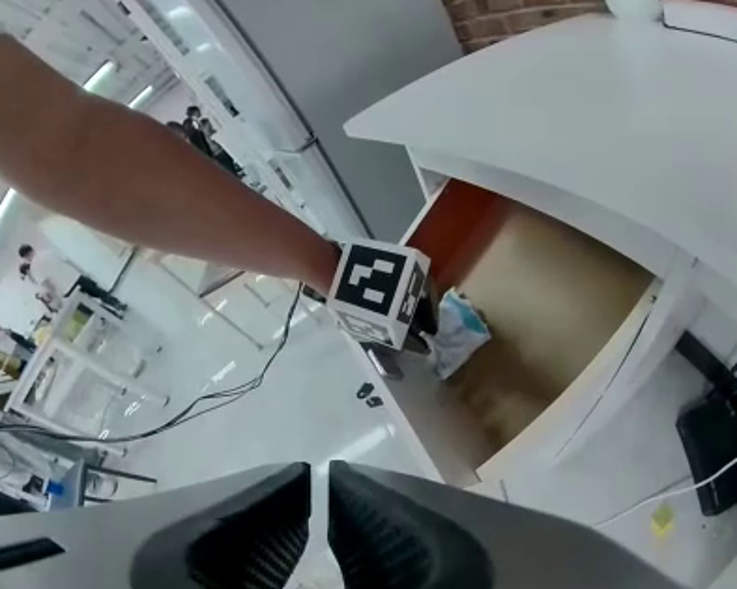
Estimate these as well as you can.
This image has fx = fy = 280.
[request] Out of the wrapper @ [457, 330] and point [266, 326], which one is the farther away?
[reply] Point [266, 326]
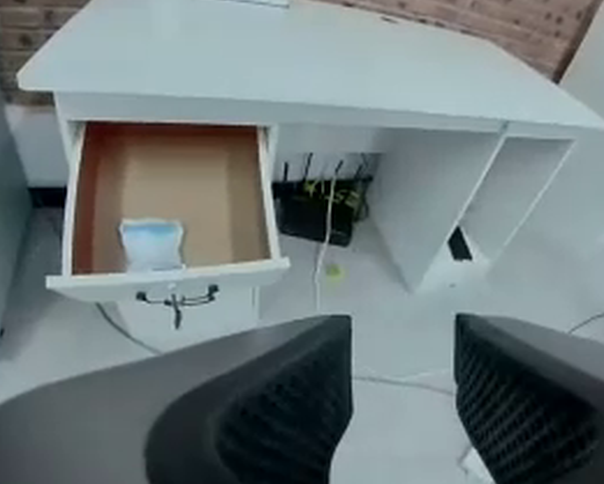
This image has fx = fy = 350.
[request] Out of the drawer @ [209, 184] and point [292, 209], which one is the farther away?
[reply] Point [292, 209]
